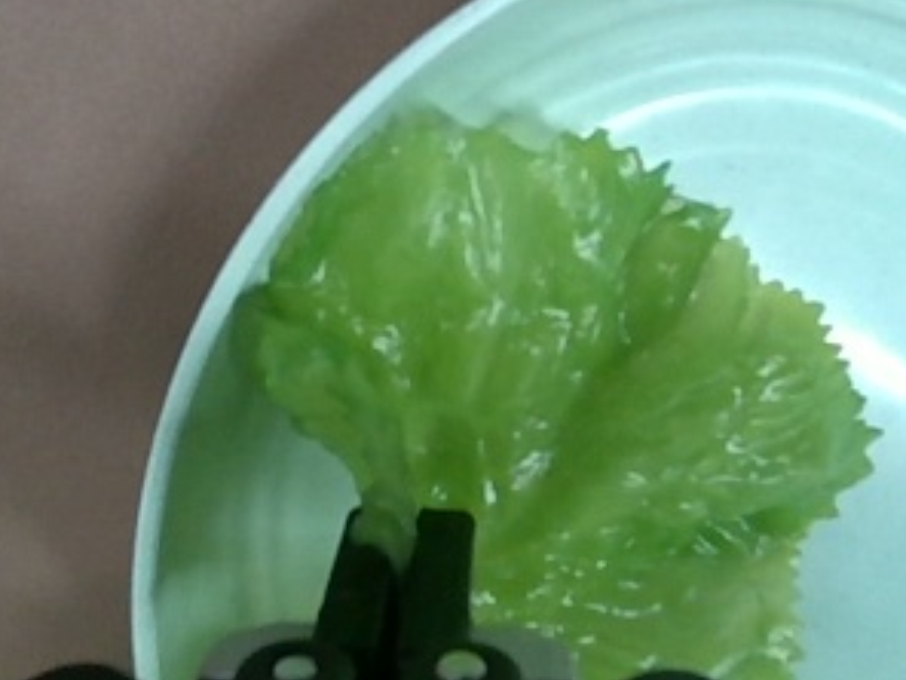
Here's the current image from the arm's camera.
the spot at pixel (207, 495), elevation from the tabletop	2 centimeters
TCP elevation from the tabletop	3 centimeters
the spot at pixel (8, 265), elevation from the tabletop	0 centimeters
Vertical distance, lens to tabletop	18 centimeters
